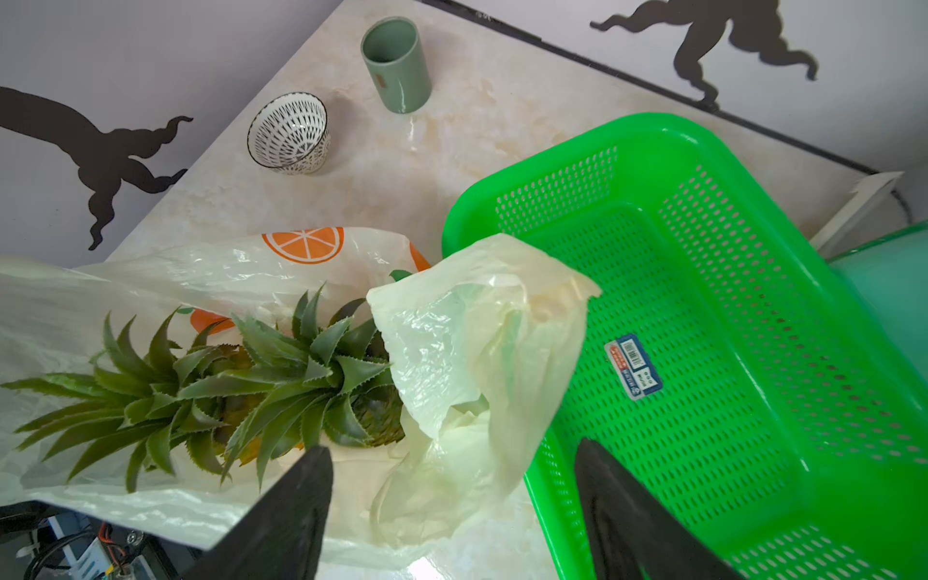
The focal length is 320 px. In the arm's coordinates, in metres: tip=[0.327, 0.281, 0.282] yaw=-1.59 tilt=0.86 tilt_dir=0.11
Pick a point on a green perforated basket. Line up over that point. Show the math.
Green perforated basket: pixel (703, 301)
Where the gripper would land: (493, 434)
Gap right in the image: about 0.223 m
Gap up in the image: about 0.120 m
Image right, in the arm's axes = (cos(yaw), sin(yaw)) = (cos(-1.59), sin(-1.59)) = (-0.019, -1.000)
Image up, in the arm's axes = (-sin(yaw), cos(yaw)) = (1.000, -0.019)
Move = gap right * image right + gap up * image up = 0.223 * (-0.019, -1.000) + 0.120 * (1.000, -0.019) = (0.116, -0.225) m
Goal = tip + move = (0.327, 0.281) + (0.116, -0.225) = (0.443, 0.056) m
Length of the move = sqrt(0.116^2 + (-0.225)^2) = 0.253 m
Already lined up (within 0.02 m)? 0.253 >= 0.02, so no
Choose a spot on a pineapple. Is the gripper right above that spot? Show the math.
Pineapple: pixel (301, 371)
Where the gripper would land: (493, 434)
Gap right in the image: about -0.101 m
Gap up in the image: about 0.035 m
Image right, in the arm's axes = (cos(yaw), sin(yaw)) = (cos(-1.59), sin(-1.59)) = (-0.019, -1.000)
Image up, in the arm's axes = (-sin(yaw), cos(yaw)) = (1.000, -0.019)
Move = gap right * image right + gap up * image up = -0.101 * (-0.019, -1.000) + 0.035 * (1.000, -0.019) = (0.037, 0.100) m
Goal = tip + move = (0.327, 0.281) + (0.037, 0.100) = (0.364, 0.381) m
Length of the move = sqrt(0.037^2 + 0.100^2) = 0.107 m
Lined up (within 0.02 m)? 0.107 >= 0.02, so no
